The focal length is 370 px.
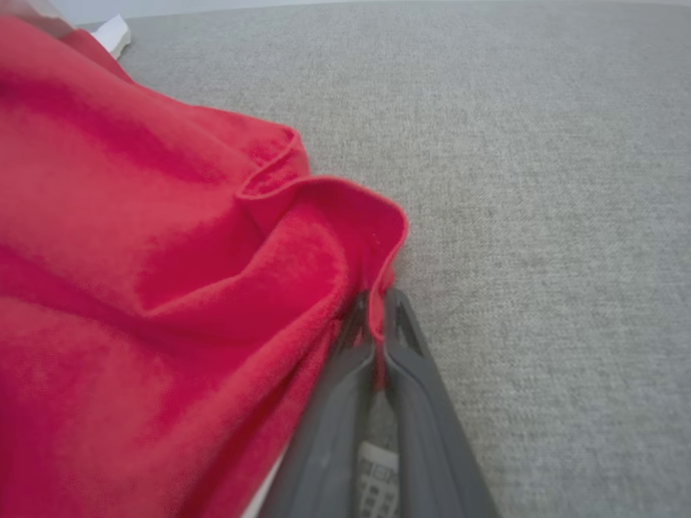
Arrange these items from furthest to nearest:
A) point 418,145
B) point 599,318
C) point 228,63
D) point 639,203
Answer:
point 228,63
point 418,145
point 639,203
point 599,318

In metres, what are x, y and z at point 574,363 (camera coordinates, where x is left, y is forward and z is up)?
(-0.055, 0.080, -0.025)

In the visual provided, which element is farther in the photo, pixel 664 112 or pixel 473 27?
pixel 473 27

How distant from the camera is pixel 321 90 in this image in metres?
0.167

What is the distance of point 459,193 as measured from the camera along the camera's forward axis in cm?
11.8

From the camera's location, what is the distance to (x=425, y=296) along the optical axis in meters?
0.096

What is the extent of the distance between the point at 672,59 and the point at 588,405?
199 millimetres

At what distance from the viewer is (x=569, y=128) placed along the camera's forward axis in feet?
0.441

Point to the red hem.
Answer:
[362, 219]

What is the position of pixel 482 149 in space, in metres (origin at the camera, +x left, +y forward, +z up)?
(-0.050, 0.131, 0.040)

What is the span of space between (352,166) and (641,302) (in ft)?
0.322

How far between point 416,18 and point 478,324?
20.3 centimetres

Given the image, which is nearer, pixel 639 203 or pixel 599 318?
pixel 599 318

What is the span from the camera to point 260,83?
0.176 m

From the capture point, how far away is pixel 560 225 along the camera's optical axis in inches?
4.14

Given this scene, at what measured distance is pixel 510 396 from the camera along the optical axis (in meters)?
0.078

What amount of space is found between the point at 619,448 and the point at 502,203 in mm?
75

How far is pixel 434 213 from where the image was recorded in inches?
4.48
